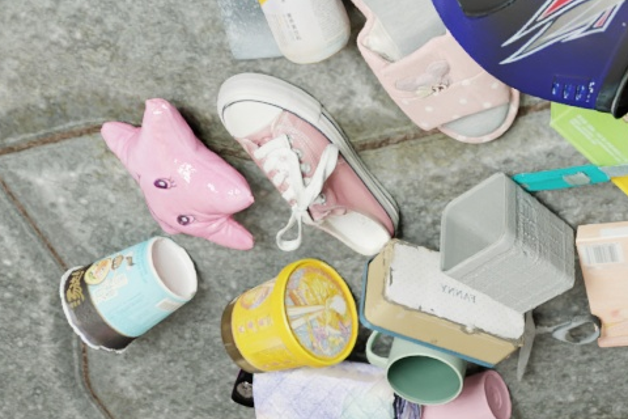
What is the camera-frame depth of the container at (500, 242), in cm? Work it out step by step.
Edge pixels: (506, 174), (506, 306)
Real size across the view ≈ 13.2 cm
Size in pixels = 306 - 174 = 132 px
Focal length ≈ 1200 px
Distance = focal length * real size / size in pixels = 1200 * 13.2 / 132 = 120.0 cm
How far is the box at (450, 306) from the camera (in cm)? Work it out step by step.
Edge pixels: (364, 277), (524, 331)
Real size across the view ≈ 17.5 cm
Size in pixels = sqrt((524 - 364)^2 + (331 - 277)^2) = 169 px
Distance = focal length * real size / size in pixels = 1200 * 17.5 / 169 = 124.3 cm
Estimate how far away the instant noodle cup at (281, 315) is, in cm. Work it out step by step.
Edge pixels: (221, 319), (359, 319)
Real size across the view ≈ 15.3 cm
Size in pixels = 359 - 221 = 138 px
Distance = focal length * real size / size in pixels = 1200 * 15.3 / 138 = 133.0 cm
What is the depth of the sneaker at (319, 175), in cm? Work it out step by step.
Edge pixels: (233, 75), (367, 256)
Real size across the view ≈ 22.4 cm
Size in pixels = sqrt((367 - 233)^2 + (256 - 75)^2) = 225 px
Distance = focal length * real size / size in pixels = 1200 * 22.4 / 225 = 119.5 cm
